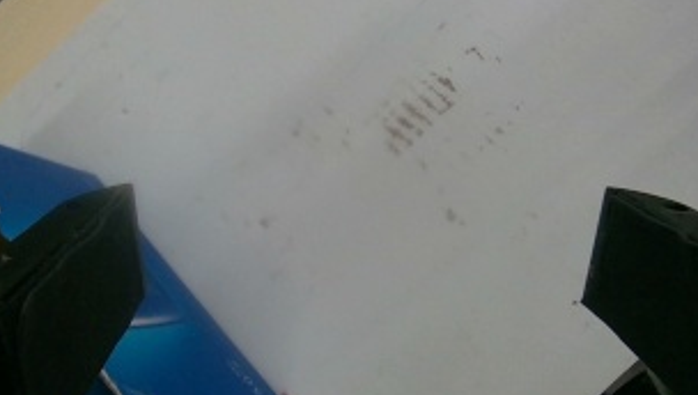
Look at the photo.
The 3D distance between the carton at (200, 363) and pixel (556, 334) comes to 252 mm.
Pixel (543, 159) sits 386 mm from the camera.
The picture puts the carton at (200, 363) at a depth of 312 mm.
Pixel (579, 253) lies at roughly 378 mm from the camera.
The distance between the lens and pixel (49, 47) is 436 mm.
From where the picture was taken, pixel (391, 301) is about 382 mm away.
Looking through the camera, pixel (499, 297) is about 378 mm away.
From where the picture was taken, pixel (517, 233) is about 381 mm away.
